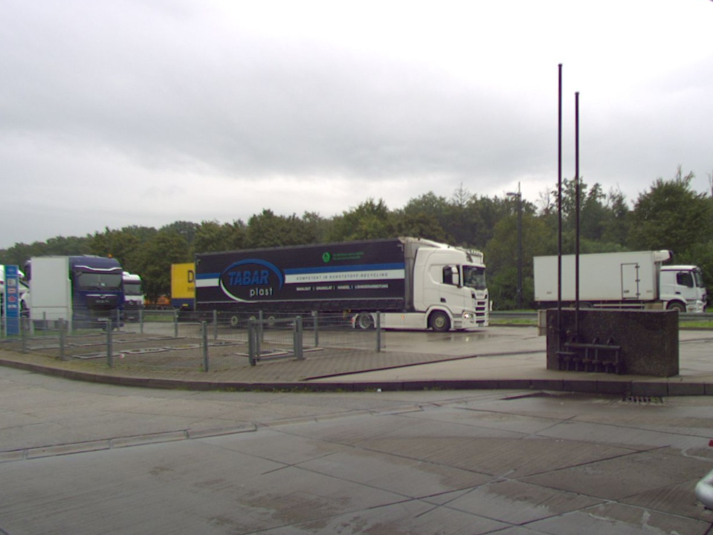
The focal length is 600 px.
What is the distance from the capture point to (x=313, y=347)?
13.2m

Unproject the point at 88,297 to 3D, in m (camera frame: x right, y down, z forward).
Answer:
(-12.85, 1.42, 30.88)

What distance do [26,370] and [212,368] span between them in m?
5.32

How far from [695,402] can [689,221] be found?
3729 centimetres

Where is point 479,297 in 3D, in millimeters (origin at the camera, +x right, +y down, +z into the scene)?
(5419, 1256, 26121)

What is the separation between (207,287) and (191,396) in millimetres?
23944

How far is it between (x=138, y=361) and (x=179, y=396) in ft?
14.8

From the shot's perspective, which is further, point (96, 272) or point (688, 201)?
point (688, 201)

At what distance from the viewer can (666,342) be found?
8.97 m

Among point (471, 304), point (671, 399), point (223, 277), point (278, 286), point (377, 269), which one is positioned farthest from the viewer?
point (223, 277)

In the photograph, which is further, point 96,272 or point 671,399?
point 96,272

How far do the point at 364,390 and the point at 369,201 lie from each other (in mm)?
50113

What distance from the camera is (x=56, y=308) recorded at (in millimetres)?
24344

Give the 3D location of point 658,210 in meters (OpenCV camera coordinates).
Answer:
(21.89, -4.05, 41.81)

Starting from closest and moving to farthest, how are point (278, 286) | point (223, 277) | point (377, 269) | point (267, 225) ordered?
point (377, 269) → point (278, 286) → point (223, 277) → point (267, 225)

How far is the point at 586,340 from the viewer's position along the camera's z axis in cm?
990

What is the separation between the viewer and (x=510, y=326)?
29.2 metres

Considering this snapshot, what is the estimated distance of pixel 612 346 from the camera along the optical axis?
949 centimetres

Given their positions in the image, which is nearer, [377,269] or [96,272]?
[377,269]

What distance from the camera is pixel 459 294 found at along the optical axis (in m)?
24.8

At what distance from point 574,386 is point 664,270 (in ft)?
93.2

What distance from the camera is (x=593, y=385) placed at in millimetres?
8869

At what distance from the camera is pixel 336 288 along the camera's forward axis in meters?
28.2
